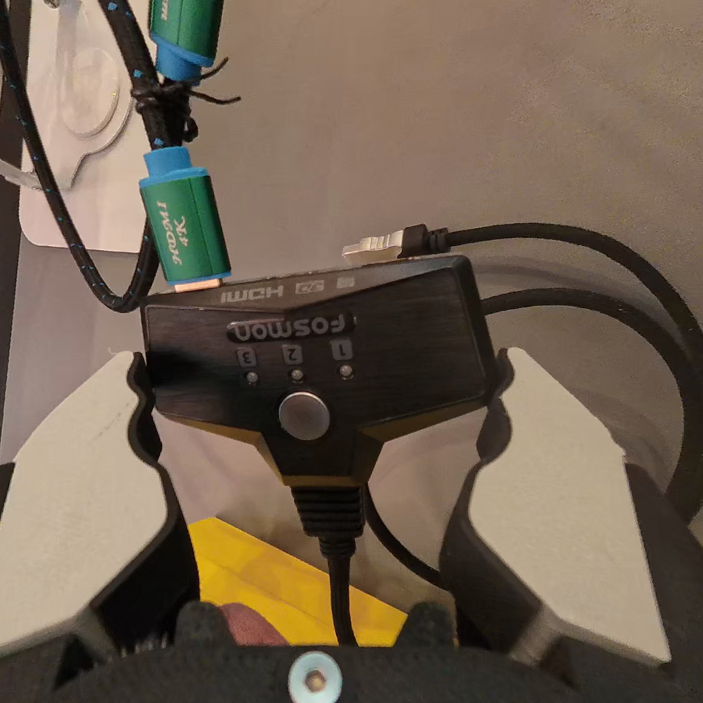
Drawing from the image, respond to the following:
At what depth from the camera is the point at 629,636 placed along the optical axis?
0.189 ft

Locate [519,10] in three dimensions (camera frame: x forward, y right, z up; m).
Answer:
(0.238, 0.082, 0.169)

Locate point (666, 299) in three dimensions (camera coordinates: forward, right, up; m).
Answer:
(0.209, 0.139, 0.022)

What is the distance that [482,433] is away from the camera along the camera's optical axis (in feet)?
0.338

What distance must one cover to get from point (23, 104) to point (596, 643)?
0.233 m

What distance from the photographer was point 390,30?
0.855ft

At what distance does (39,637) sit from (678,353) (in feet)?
0.816

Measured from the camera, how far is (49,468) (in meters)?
0.076

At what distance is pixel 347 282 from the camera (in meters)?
0.111

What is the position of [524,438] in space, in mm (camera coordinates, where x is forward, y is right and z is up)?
(90, 34, -18)

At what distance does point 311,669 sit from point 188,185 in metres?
0.105

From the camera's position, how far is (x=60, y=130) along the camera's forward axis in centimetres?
34.1

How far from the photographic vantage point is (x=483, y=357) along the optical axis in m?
0.111

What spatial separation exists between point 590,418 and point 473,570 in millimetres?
48

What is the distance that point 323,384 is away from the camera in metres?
0.115

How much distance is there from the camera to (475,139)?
0.244 m
